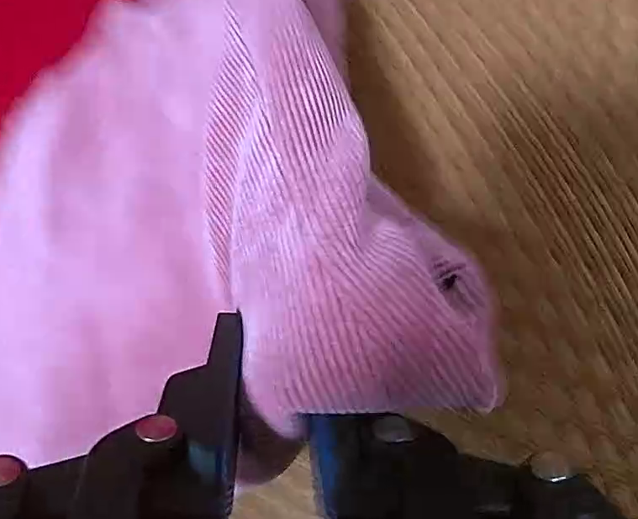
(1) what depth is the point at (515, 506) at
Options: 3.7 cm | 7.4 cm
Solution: 7.4 cm
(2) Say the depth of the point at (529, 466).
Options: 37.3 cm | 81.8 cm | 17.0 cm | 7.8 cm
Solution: 7.8 cm
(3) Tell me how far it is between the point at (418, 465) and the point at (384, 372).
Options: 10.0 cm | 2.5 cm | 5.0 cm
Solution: 2.5 cm
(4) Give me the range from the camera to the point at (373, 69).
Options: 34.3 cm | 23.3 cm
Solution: 23.3 cm
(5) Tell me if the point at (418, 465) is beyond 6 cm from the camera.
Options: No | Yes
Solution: Yes
